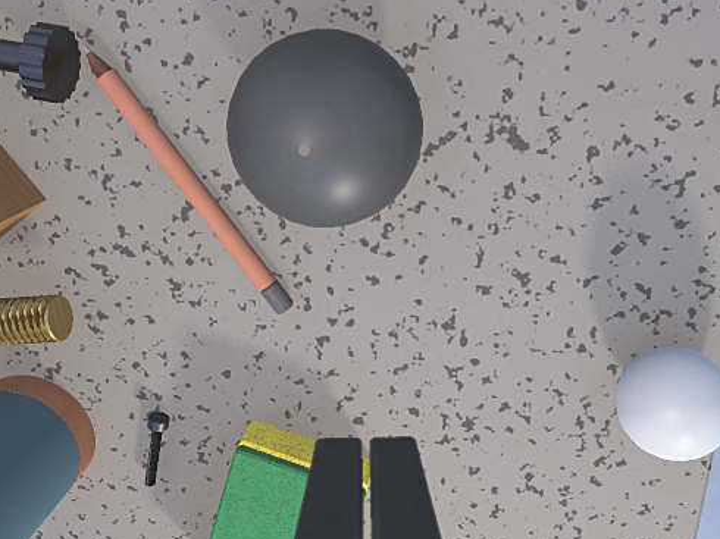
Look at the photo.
Does reaching the bolt located at (156,428) mean moving the hand left or right?
left
how far forward along the approach axis is the bolt located at (34,59) relative to the finger tips
about 20.4 cm
To center the gripper on the sponge located at (256,514), go left or right?
left
For a straight-on approach to the bolt located at (34,59), what lateral and vertical repositioning does the gripper need first?
11.6 cm left, 1.0 cm up
